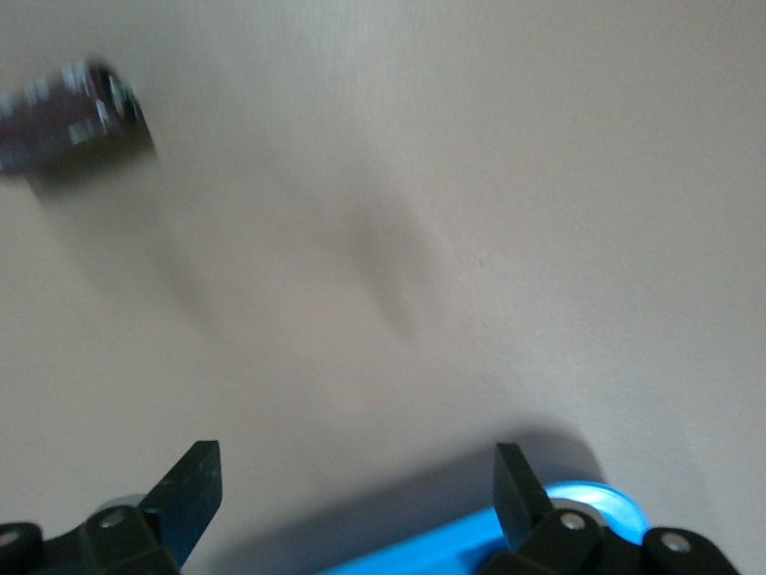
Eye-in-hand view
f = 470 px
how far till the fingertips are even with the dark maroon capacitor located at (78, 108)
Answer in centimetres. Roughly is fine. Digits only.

3

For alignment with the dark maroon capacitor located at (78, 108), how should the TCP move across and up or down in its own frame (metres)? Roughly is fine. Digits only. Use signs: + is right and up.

-0.11, 0.13

